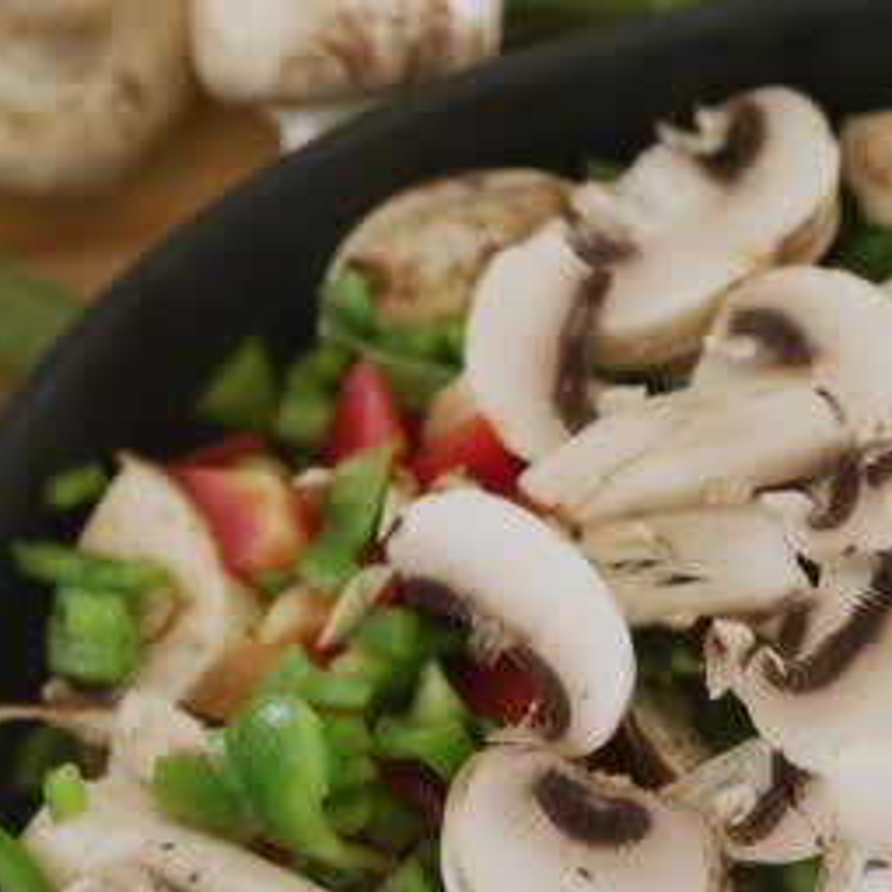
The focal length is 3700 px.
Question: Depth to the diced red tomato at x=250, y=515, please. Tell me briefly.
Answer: The depth of the diced red tomato at x=250, y=515 is 503mm.

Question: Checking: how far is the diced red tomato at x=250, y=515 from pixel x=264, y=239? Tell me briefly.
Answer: Between the diced red tomato at x=250, y=515 and pixel x=264, y=239, the distance is 42mm.

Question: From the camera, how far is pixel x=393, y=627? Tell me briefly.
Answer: In camera coordinates, pixel x=393, y=627 has a depth of 483mm.

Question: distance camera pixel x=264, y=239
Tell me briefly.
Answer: Measured from the camera, pixel x=264, y=239 is 519mm away.

